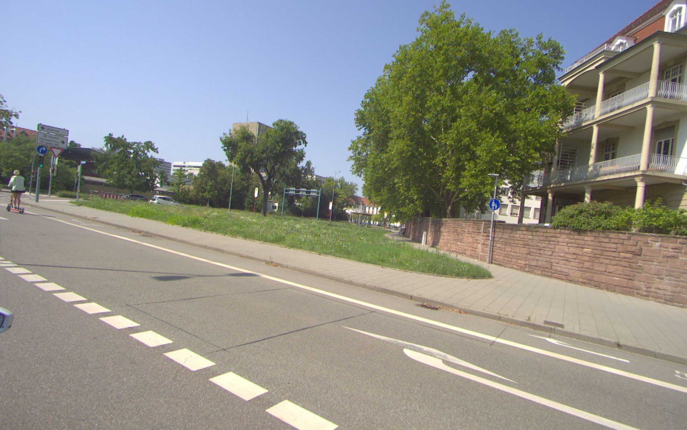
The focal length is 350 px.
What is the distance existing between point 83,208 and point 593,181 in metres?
35.1

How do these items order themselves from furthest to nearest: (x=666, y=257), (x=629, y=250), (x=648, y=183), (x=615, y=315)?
(x=648, y=183) > (x=629, y=250) > (x=666, y=257) > (x=615, y=315)

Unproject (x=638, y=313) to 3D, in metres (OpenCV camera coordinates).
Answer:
(7.80, 2.28, 9.40)

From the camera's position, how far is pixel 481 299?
8890 millimetres

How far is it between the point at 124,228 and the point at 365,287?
41.5 ft

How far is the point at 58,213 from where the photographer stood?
19979 mm

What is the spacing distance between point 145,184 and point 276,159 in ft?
142

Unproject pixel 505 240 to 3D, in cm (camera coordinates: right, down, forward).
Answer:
(830, 82, 1824)

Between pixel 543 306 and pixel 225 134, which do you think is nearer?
pixel 543 306

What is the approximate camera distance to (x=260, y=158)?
125ft

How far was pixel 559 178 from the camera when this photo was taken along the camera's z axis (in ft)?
96.9

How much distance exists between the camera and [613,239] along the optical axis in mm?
13303

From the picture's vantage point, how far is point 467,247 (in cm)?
2182

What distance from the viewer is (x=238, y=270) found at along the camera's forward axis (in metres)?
9.19

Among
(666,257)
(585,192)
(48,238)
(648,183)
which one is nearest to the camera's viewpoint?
(48,238)

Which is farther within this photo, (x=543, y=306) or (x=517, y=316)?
(x=543, y=306)

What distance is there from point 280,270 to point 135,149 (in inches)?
2823

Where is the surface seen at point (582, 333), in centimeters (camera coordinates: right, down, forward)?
(454, 200, 675)

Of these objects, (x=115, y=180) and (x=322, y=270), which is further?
(x=115, y=180)

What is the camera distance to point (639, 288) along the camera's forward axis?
491 inches

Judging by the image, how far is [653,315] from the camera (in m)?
9.41

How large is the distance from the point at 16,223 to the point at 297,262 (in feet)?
34.0

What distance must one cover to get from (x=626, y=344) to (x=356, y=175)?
39.5m
